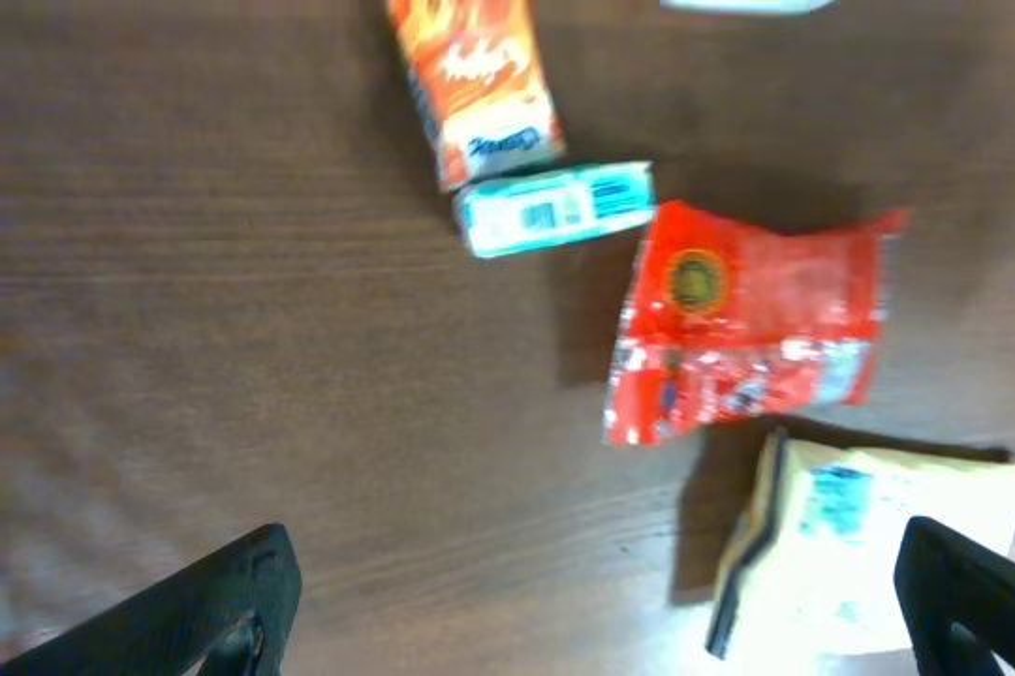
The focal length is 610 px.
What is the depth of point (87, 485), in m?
0.252
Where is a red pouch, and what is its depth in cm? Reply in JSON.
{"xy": [752, 318], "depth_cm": 28.2}
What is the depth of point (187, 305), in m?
0.251
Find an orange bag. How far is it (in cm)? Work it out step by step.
Pixel: (480, 92)
Edges: (414, 97), (539, 61)
Apparent span = √((539 - 414)² + (97 - 61)²) = 130 px
Real span ≈ 5.2 cm
Depth = focal length · real span / apparent span = 610 · 5.2 / 130 = 24.4 cm
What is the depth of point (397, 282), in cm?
27.4
